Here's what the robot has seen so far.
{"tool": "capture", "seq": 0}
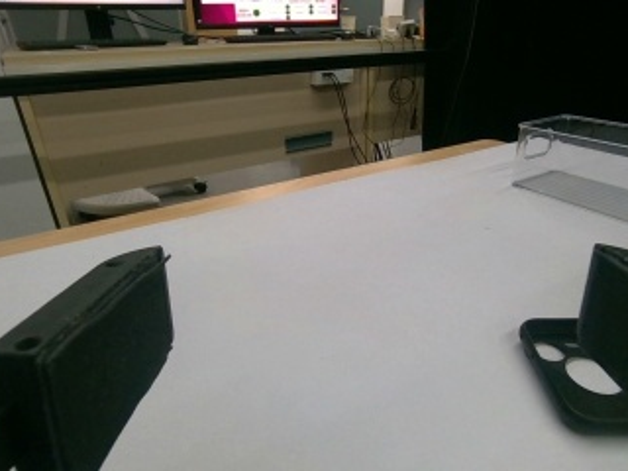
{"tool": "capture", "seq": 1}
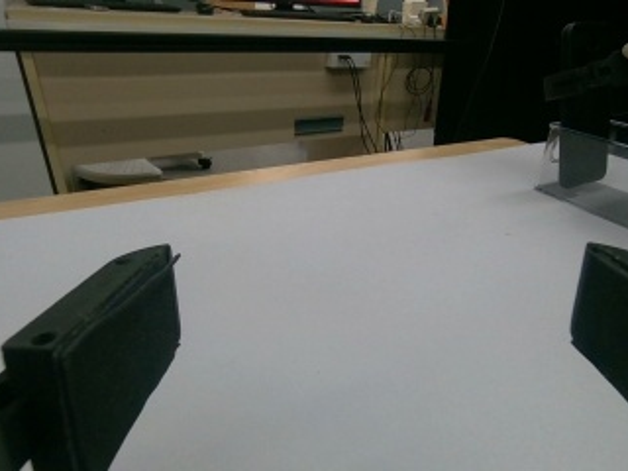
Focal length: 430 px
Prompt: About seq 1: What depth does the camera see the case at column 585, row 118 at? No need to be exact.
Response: That's 44 cm.

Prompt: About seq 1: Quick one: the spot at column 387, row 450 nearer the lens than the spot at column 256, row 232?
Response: yep

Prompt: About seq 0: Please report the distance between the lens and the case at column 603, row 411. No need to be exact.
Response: 21 cm, roughly.

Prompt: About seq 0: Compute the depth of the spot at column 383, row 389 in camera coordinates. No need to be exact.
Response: It's about 23 cm away.

